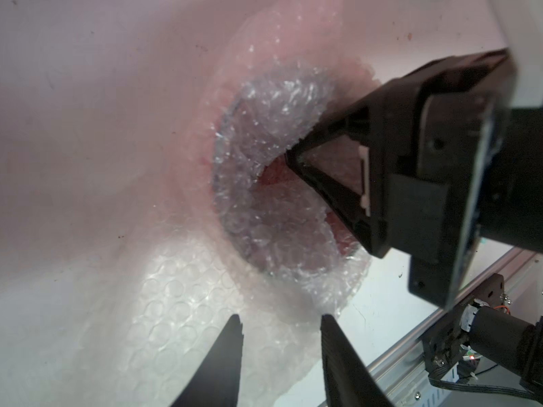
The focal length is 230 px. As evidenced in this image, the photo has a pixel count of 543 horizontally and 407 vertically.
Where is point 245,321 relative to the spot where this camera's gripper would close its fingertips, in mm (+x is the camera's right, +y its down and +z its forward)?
(-25, 40, 91)

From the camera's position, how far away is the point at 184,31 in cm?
14.9

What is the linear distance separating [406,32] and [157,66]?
24.5cm

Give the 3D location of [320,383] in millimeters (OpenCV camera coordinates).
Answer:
(49, 165, 224)

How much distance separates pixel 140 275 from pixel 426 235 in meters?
0.163

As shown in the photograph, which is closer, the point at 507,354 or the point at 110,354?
the point at 110,354

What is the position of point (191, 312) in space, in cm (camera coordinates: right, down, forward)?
(-5.8, 7.5, 16.9)

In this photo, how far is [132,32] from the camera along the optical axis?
138mm

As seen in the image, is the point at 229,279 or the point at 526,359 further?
the point at 526,359

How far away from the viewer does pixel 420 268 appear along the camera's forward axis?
75 mm

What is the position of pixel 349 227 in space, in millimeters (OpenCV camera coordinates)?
(38, 11, 109)

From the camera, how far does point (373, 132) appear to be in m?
0.075

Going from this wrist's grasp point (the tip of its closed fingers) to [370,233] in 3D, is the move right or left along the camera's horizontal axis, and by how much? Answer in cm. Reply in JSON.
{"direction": "right", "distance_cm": 4.2}

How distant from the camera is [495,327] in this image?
28.2 centimetres

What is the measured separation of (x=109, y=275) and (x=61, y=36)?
5.07 inches

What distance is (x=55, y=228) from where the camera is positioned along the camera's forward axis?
0.438ft

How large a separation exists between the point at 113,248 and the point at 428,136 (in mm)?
171

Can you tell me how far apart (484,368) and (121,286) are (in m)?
0.512

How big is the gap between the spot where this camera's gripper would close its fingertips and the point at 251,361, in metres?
0.123

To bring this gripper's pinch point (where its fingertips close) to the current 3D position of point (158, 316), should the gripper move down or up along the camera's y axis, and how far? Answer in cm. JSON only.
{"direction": "down", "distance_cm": 2.4}

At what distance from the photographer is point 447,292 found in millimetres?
72

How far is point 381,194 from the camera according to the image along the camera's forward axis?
0.082 m

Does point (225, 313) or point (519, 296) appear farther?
point (519, 296)

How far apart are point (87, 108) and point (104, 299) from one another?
10.8 centimetres

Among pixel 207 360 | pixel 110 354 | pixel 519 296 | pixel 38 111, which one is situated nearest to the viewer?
pixel 207 360

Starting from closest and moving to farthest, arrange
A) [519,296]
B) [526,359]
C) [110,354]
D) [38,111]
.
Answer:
[38,111] < [110,354] < [526,359] < [519,296]

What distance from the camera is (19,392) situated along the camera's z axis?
13.5 cm
